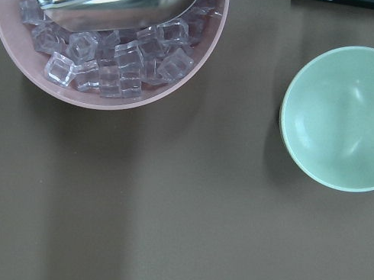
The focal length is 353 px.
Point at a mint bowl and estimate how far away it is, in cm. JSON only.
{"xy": [344, 120], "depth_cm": 37.7}
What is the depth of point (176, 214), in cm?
39.0
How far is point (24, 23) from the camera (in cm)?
33.2
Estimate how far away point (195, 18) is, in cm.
32.9
